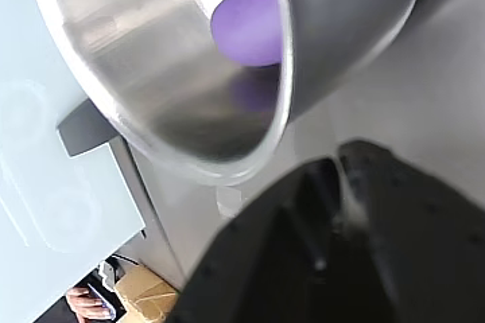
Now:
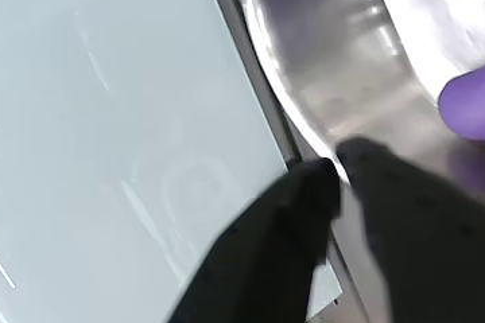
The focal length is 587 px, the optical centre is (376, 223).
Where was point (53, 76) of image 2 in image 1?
out of view
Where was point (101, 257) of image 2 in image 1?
out of view
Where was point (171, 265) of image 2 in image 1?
out of view
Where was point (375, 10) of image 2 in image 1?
out of view
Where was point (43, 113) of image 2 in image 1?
out of view
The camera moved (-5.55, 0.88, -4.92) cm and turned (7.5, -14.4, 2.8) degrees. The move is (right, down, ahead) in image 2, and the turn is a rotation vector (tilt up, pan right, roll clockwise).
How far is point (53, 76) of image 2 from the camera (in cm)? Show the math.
Match in image 1: out of view, so can't triangulate
Depth by eye: about 44.8 cm
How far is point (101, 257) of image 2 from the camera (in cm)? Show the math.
Match in image 1: out of view, so can't triangulate
Depth by eye: about 51.5 cm
